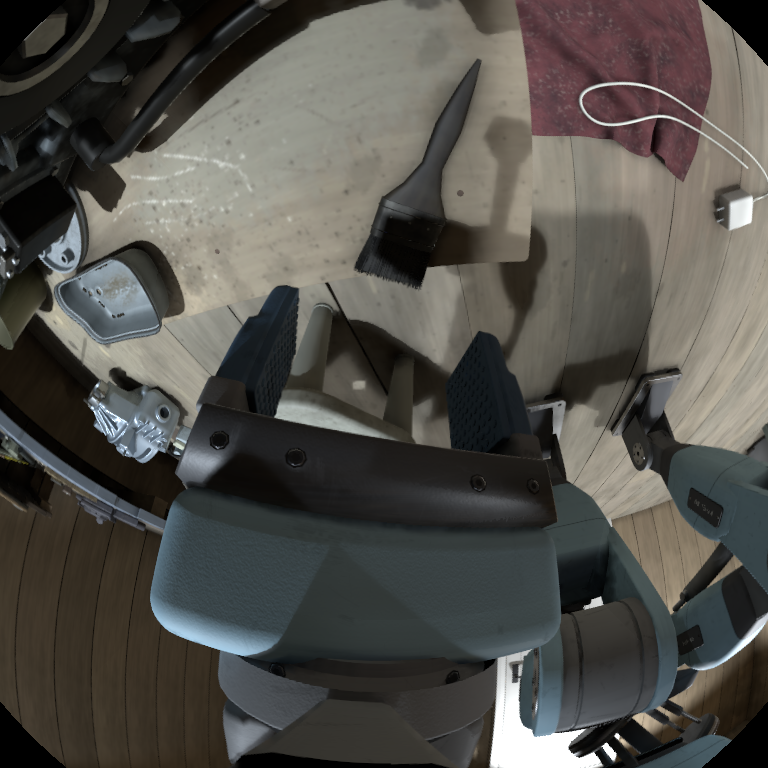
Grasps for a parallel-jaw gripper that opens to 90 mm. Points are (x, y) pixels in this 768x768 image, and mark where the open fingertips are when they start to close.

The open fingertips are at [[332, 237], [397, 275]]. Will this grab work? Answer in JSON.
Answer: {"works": false, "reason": "finger_hits_object"}

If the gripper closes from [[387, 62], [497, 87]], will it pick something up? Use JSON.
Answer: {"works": false, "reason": "off_balance"}

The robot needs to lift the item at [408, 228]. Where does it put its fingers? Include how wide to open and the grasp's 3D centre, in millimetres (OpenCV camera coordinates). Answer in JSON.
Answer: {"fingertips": [[395, 161], [458, 186]], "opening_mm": 51, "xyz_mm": [32, -154, 180]}

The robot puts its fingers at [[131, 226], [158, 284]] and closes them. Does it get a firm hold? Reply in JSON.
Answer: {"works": false, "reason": "finger_hits_object"}

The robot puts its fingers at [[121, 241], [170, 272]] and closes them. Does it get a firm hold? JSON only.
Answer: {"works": true}

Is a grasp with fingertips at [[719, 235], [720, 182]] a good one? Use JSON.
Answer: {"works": true}

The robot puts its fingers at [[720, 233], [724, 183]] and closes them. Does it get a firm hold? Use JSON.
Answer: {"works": true}

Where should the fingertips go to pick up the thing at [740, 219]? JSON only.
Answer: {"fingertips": [[720, 184], [726, 231]]}

